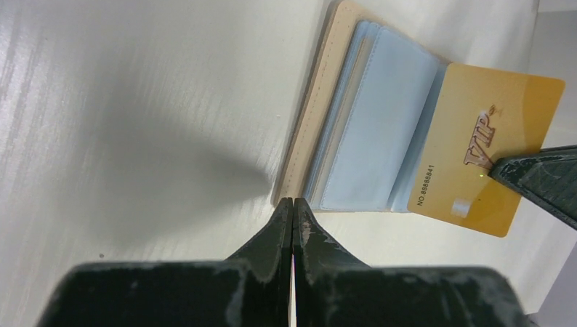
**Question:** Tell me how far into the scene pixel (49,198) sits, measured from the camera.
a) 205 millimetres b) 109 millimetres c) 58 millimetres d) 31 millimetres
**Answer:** b

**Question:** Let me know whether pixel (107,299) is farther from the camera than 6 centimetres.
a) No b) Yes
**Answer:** a

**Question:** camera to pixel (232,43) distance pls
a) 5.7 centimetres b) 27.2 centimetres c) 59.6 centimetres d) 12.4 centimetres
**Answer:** d

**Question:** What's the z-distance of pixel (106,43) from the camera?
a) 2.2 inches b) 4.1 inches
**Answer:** b

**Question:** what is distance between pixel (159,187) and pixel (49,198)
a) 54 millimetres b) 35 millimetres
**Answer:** b

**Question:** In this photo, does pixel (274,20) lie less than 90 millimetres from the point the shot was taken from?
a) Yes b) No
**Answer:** b

